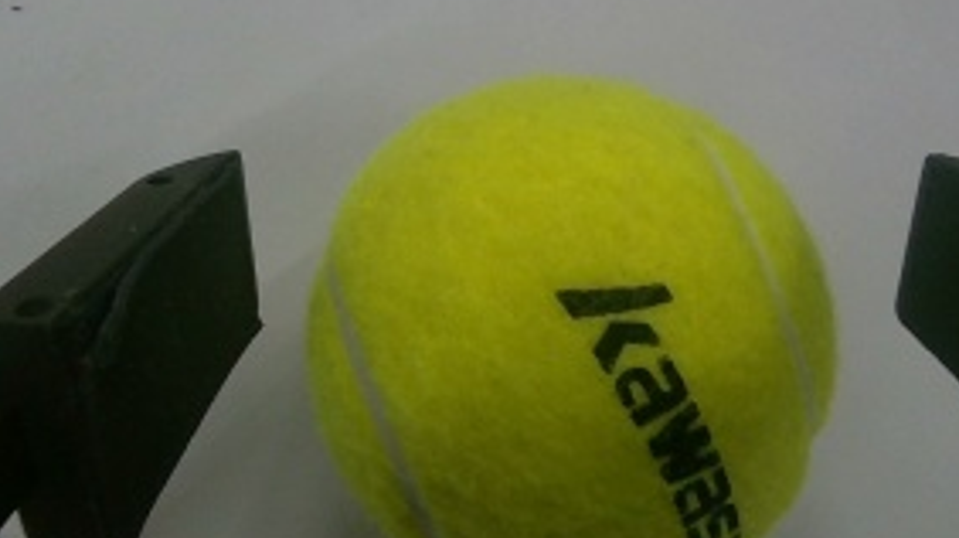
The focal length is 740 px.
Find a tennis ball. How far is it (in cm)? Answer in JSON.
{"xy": [573, 338], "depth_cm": 6.9}
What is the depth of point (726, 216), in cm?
7.6
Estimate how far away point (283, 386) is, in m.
0.121
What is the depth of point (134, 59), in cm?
13.8
